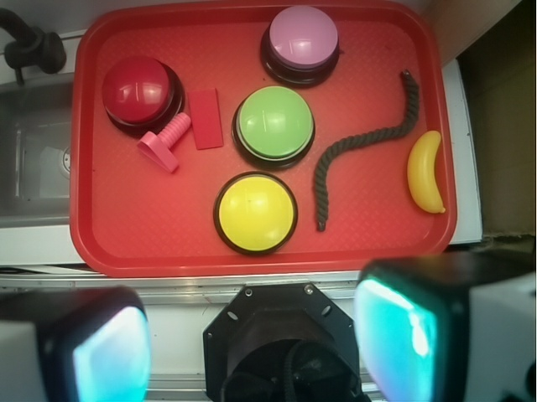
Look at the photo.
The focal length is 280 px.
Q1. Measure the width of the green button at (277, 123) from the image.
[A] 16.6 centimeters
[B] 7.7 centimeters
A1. B

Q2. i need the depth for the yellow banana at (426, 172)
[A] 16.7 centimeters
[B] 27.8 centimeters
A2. B

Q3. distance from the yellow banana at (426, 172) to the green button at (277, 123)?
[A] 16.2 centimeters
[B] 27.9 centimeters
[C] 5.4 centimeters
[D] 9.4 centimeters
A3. A

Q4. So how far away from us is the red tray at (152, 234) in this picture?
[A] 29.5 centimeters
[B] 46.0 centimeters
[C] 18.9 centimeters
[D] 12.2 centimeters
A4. A

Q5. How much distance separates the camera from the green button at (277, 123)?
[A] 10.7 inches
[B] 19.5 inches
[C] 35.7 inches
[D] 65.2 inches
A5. A

